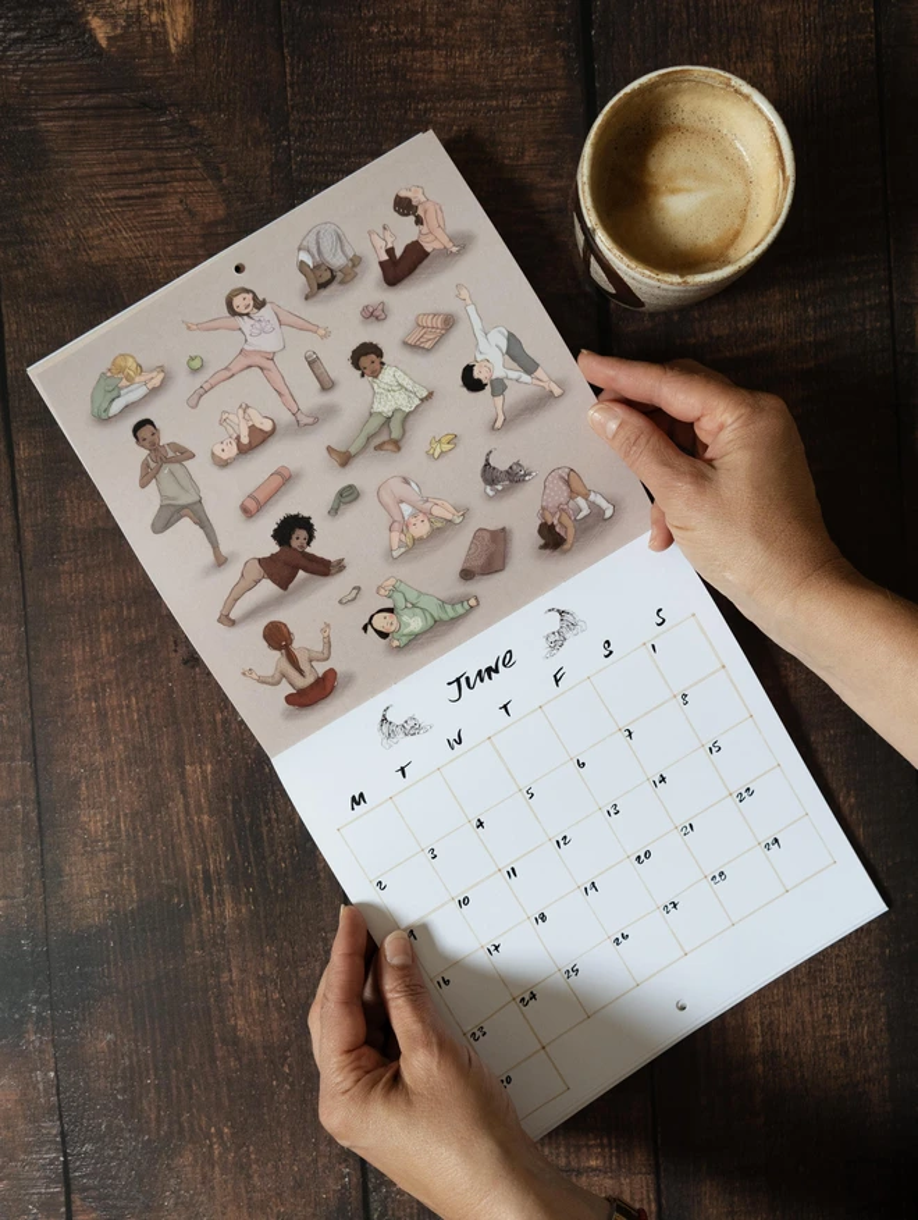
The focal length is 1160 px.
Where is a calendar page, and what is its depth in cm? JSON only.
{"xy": [461, 626], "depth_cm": 51.0}
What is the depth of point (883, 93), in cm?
51.4
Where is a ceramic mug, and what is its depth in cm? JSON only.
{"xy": [682, 187], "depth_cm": 48.5}
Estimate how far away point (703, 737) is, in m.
0.517
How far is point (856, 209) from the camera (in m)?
0.517
